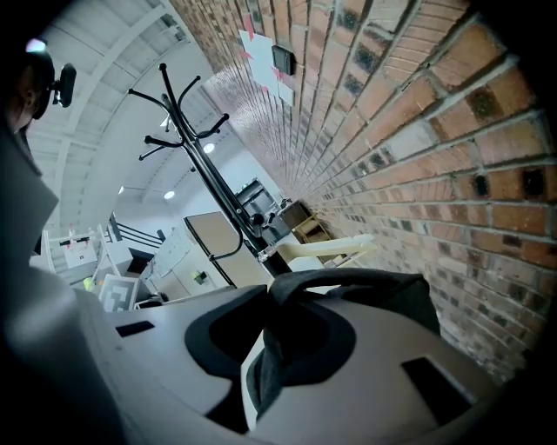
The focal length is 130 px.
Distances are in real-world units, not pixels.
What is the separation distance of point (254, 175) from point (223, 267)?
157.19 inches

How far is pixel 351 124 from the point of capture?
0.948 feet

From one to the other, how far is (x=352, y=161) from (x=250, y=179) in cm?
482.5

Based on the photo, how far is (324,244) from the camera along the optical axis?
33.7 cm

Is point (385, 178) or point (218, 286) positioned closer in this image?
point (385, 178)

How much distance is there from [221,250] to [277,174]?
5.575 feet

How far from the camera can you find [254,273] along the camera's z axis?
200.1 cm

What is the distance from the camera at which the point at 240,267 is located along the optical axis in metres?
1.853

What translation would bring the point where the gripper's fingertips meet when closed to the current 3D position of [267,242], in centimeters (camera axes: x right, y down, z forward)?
(-1.8, 0.0, 20.8)

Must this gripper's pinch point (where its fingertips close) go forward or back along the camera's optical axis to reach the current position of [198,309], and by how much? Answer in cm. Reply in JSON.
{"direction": "back", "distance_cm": 4.7}

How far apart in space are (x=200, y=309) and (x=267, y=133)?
129.6 cm

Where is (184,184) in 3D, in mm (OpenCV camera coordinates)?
(-3958, -1538, 4779)

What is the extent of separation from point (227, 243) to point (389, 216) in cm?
198.4

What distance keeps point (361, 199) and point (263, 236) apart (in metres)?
0.466

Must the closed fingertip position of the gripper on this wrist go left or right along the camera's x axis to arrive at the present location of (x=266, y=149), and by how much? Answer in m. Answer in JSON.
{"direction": "left", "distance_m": 0.138}

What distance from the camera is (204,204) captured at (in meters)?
4.770

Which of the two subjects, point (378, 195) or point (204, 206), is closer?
point (378, 195)

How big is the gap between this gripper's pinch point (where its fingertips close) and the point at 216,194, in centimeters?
27.8

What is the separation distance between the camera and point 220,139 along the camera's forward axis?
4695 millimetres

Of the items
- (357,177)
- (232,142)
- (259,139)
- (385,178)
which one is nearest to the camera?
(385,178)

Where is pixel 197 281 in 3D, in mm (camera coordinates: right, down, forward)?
(-1112, 840, 1579)

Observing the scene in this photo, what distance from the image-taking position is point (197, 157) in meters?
0.300

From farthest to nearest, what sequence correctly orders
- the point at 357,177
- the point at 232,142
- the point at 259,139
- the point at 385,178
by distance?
1. the point at 232,142
2. the point at 259,139
3. the point at 357,177
4. the point at 385,178

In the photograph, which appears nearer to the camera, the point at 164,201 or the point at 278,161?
the point at 278,161

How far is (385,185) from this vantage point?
33.1cm

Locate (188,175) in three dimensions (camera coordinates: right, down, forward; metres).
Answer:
(-3.698, -1.904, 4.683)

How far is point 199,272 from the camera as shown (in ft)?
5.252
